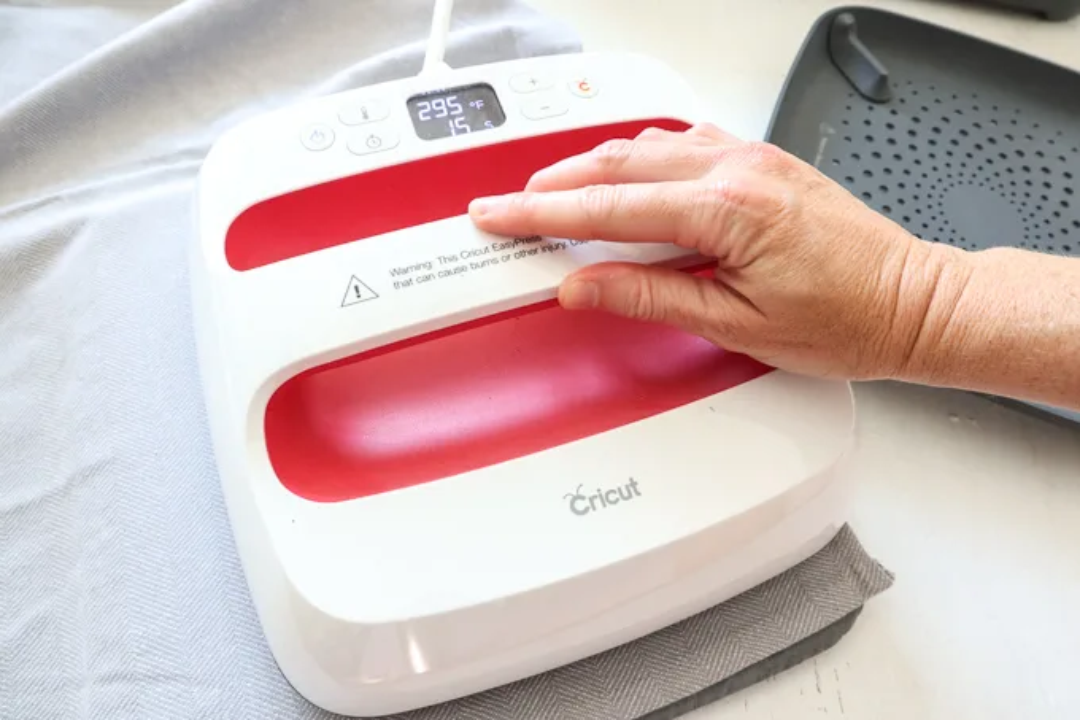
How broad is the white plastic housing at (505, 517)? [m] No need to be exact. 0.25m
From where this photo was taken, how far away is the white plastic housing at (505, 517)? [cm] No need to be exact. 57cm
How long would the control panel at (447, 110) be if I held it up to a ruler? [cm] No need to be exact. 13cm
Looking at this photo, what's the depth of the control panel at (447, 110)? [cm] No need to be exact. 65cm
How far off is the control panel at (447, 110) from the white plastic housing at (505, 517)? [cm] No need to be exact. 19cm
